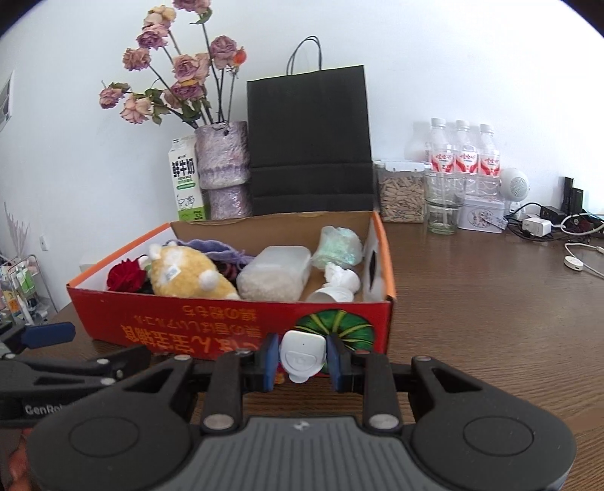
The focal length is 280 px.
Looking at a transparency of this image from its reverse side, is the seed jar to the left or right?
left
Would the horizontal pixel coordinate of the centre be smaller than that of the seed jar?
yes
